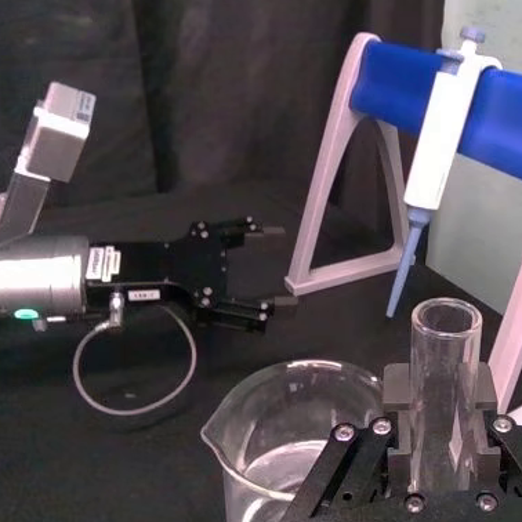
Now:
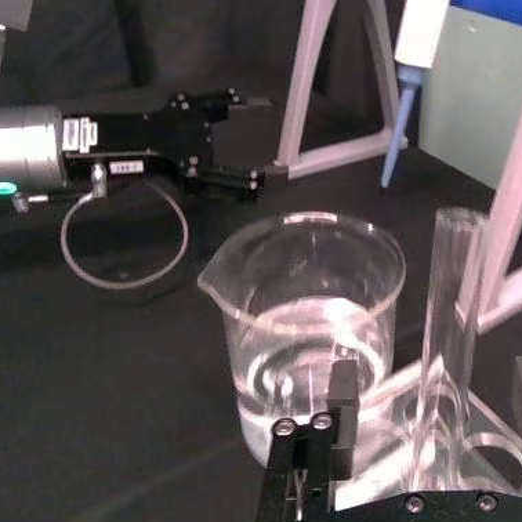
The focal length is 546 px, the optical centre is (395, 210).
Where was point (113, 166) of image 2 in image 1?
[132, 294]
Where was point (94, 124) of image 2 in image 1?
[118, 253]
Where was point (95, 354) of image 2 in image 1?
[93, 483]
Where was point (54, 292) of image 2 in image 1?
[59, 411]
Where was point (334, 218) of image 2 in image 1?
[339, 366]
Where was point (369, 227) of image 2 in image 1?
[373, 378]
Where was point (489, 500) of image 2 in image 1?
on the gripper
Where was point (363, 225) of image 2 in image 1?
[368, 376]
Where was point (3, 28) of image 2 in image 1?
[48, 180]
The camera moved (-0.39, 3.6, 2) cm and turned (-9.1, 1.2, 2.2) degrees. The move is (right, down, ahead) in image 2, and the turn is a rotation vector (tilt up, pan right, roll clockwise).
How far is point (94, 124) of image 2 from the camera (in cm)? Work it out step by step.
In image 1: (118, 253)
Lens distortion: small
Without the rotation = (118, 253) rotated by (9.1, -1.2, -2.2) degrees = (104, 177)
Disparity in y = 177 - 124 = 53 px
Pixels from centre = 177 - 210 = -33 px
Depth = (focal length * move down - pixels from centre * move ahead) / disparity = (546 * 3.6 - (-33) * 2) / 53 = (1965.6 - (-66)) / 53 = 2031.6 / 53 = 38.3 cm
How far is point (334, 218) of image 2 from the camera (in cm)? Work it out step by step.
In image 1: (339, 366)
Lens distortion: small
Without the rotation = (339, 366) rotated by (9.1, -1.2, -2.2) degrees = (334, 278)
Disparity in y = 278 - 218 = 60 px
Pixels from centre = 278 - 210 = 68 px
Depth = (focal length * move down - pixels from centre * move ahead) / disparity = (546 * 3.6 - 68 * 2) / 60 = (1965.6 - 136) / 60 = 1829.6 / 60 = 30.5 cm
